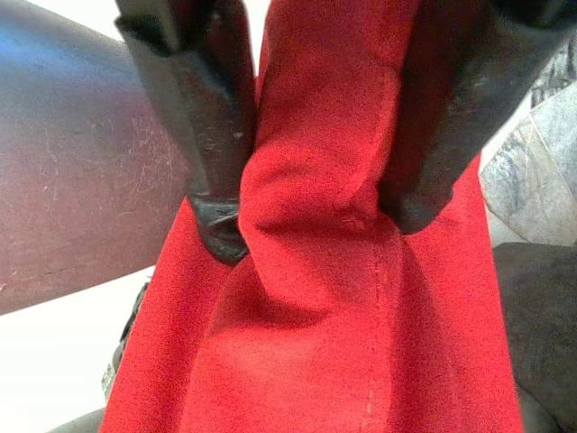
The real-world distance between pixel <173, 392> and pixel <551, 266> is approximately 54.3 centimetres.
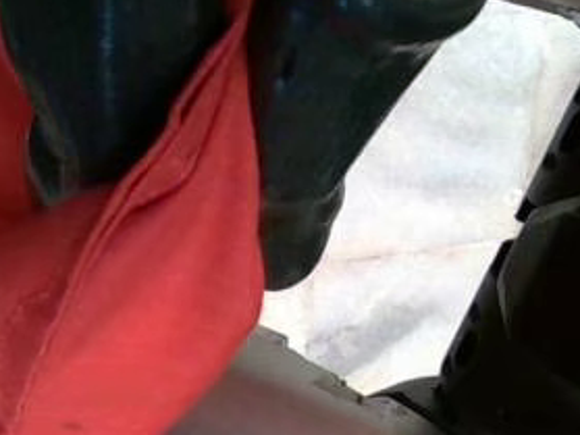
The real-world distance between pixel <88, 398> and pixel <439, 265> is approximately 104.5 centimetres.
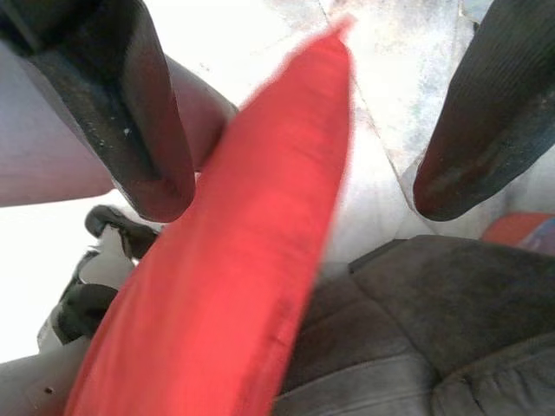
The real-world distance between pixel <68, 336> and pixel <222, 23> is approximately 55.9 centimetres.
